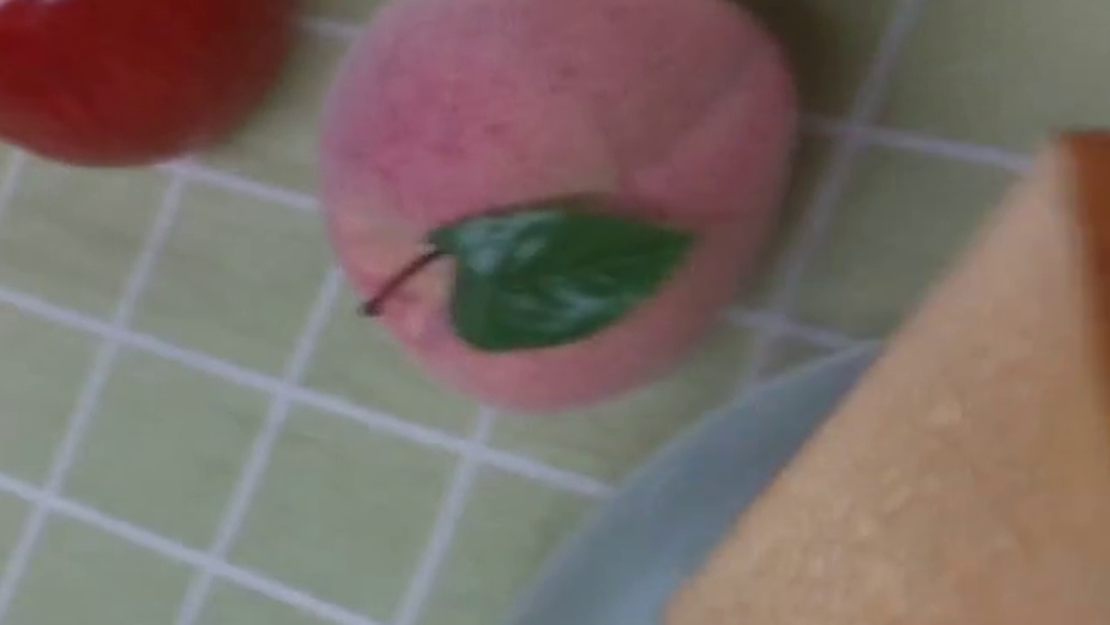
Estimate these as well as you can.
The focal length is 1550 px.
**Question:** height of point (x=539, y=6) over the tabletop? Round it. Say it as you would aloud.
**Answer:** three inches

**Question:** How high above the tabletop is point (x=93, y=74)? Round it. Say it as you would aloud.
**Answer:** two inches

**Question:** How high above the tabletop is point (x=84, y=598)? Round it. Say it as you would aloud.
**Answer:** zero inches

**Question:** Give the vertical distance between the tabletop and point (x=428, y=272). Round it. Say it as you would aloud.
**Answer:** two inches

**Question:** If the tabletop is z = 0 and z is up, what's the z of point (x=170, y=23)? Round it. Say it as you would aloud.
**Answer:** two inches

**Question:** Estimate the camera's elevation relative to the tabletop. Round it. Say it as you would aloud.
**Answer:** ten inches

